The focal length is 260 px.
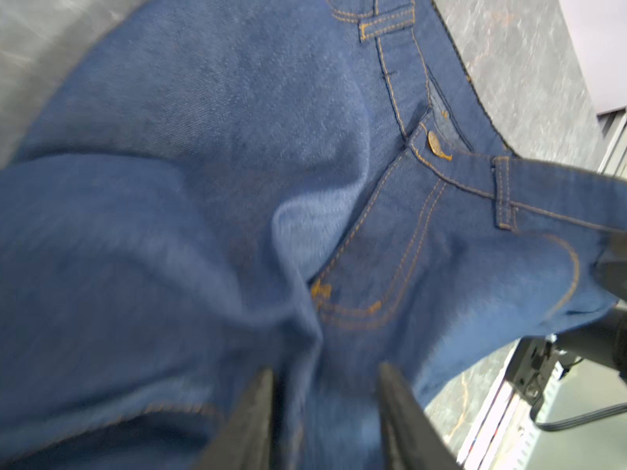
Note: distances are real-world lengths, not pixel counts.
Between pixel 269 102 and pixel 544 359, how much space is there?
15.53 inches

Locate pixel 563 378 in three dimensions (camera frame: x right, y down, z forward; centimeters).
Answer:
(34.1, 18.2, 35.4)

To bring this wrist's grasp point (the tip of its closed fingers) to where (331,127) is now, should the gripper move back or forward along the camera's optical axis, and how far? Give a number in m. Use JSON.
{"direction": "forward", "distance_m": 0.047}

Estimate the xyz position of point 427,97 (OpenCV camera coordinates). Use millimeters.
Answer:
(90, -101, 205)

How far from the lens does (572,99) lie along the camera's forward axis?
1.059 ft

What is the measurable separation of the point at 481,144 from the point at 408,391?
0.24 metres

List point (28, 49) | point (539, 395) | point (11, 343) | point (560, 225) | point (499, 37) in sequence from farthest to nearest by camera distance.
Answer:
point (539, 395)
point (499, 37)
point (560, 225)
point (28, 49)
point (11, 343)

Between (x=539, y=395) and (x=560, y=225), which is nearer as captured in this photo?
(x=560, y=225)

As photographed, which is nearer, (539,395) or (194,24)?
(194,24)

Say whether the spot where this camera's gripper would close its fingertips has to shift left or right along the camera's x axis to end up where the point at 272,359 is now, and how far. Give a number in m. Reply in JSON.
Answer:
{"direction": "left", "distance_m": 0.019}

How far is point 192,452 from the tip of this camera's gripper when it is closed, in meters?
0.07

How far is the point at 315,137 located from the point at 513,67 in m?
0.28

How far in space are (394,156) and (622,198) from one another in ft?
0.48

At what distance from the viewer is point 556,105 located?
31.0 cm

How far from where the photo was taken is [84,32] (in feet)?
0.44

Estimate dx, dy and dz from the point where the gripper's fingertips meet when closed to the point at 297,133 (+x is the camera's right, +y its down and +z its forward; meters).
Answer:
(-0.010, -0.100, 0.045)

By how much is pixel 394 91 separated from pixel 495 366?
11.33 inches

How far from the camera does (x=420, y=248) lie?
0.18 metres

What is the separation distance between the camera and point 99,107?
0.12m

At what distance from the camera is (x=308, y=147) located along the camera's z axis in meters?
0.14

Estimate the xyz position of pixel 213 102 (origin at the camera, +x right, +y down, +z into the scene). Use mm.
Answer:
(-50, -63, 134)

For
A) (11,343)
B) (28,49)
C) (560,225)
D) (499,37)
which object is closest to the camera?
(11,343)

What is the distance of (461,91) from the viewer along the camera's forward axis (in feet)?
0.76

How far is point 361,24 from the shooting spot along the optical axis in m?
0.17

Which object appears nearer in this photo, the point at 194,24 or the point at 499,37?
the point at 194,24

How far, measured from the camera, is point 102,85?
121 mm

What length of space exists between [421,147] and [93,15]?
0.21 m
